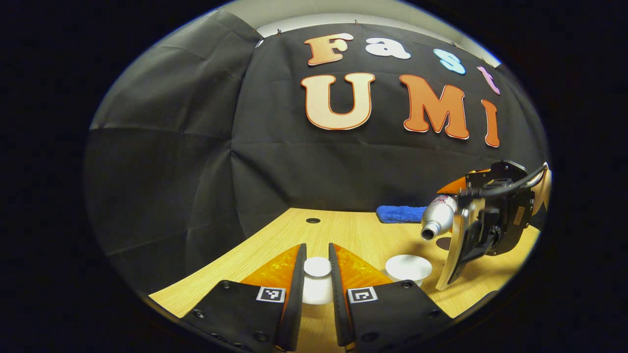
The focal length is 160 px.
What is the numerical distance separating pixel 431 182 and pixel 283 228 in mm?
663

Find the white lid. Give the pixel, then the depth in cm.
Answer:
(317,266), 10.4 cm

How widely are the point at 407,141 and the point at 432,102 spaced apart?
0.262 metres

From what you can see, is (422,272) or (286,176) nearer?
(422,272)

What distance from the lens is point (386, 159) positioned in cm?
61.1

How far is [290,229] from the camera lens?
0.505 meters

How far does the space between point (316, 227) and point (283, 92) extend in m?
0.684

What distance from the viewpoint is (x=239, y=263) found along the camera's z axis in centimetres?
26.9

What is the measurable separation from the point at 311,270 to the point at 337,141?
613mm

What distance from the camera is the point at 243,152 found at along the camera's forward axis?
0.642 metres

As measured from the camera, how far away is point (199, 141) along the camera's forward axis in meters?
0.446

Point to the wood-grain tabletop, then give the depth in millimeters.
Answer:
(353, 233), 483 millimeters

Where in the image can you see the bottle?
(436, 218)

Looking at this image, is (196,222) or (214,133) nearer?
(196,222)

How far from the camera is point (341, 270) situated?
96 millimetres

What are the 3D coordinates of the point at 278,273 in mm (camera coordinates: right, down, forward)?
(-25, 75, 90)

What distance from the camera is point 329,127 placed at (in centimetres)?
63.8

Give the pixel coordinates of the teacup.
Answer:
[407,267]

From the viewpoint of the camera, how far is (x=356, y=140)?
62.7 cm

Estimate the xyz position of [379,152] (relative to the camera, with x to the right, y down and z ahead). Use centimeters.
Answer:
(27.7, -13.1, 61.2)

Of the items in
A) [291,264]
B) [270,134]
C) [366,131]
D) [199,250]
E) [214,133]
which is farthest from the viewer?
[270,134]
